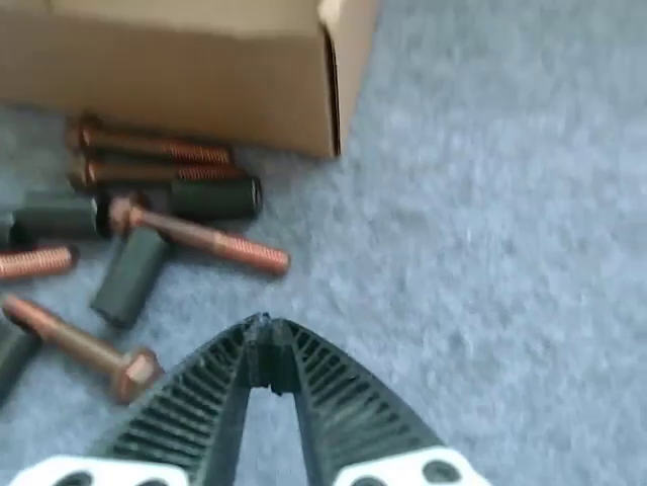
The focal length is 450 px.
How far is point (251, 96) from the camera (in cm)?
17.6
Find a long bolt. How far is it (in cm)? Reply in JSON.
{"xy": [197, 236], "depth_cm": 18.5}
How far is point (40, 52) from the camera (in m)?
0.173
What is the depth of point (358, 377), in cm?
10.0
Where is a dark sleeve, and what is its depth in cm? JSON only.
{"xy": [127, 274], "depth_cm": 17.4}
